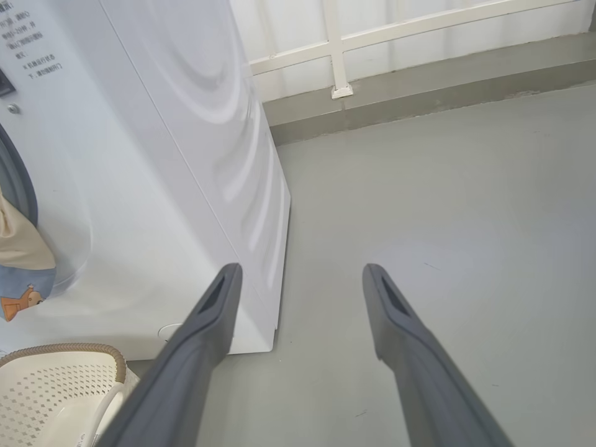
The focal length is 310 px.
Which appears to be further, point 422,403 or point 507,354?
point 507,354

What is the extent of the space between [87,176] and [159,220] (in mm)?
68

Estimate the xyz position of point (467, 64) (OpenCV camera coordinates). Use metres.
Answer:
(0.510, -0.479, 0.907)

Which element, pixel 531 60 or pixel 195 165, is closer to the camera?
pixel 195 165

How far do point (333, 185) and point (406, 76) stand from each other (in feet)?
1.600

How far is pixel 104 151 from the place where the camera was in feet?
0.764

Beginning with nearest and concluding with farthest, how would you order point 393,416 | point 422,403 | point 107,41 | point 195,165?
point 422,403 < point 107,41 < point 195,165 < point 393,416

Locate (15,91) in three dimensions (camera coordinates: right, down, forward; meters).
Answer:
(-0.216, -0.101, 0.219)

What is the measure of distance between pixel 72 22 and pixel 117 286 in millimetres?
277

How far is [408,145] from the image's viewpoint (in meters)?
0.804

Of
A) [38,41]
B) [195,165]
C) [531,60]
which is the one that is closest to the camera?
[38,41]

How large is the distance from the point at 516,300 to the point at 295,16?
84.6 centimetres

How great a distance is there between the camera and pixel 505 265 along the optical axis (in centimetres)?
48.5

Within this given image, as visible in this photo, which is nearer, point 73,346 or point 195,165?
point 195,165

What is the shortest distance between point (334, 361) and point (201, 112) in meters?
0.378

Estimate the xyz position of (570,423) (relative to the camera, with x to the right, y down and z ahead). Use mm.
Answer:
(298, 220, 323)

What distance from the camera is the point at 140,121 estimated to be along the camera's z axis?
23.6 cm

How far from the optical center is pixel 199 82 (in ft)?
1.105

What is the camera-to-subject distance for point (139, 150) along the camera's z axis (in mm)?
234

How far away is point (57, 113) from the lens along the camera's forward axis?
213mm

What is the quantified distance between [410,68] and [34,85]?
1.031 meters

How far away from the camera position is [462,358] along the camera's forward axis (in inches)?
15.82

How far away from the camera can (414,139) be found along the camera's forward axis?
820mm
